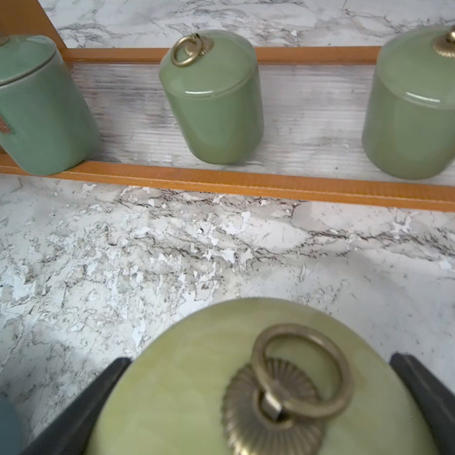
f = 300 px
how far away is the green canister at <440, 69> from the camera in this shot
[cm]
17.5 centimeters
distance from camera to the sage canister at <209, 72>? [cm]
20.8 centimeters
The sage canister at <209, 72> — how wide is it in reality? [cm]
6.8 centimeters
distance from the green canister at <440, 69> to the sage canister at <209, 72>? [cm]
14.3 centimeters
